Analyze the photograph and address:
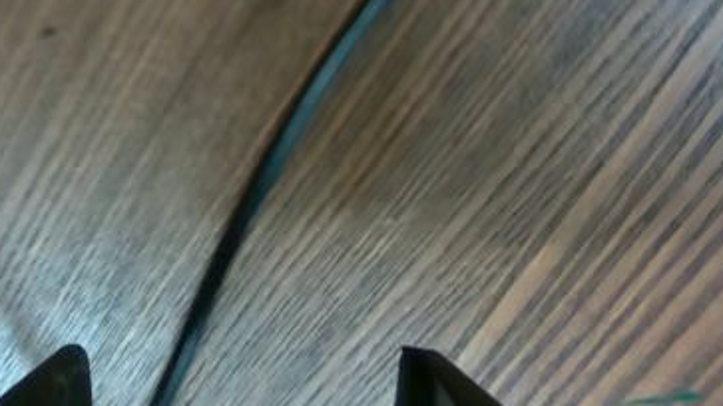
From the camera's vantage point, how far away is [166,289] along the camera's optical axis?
12.8cm

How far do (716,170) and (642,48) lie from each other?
2.6 centimetres

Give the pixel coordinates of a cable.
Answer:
[299,112]

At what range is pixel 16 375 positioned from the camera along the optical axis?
13.2cm

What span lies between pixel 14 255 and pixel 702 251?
132 millimetres

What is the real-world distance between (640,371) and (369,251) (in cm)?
5.7

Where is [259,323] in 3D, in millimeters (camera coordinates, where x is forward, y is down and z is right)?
(131, 24, -21)

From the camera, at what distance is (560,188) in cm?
12.6

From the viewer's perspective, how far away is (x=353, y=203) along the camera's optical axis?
4.91 inches

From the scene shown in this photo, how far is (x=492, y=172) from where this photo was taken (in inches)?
4.90

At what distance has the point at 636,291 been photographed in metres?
0.133

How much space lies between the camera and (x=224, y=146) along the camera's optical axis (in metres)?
0.120

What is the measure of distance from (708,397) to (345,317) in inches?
2.81

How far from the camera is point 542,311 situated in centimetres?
13.4

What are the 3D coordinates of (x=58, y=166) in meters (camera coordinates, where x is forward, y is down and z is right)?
(0.119, -0.007, -0.059)
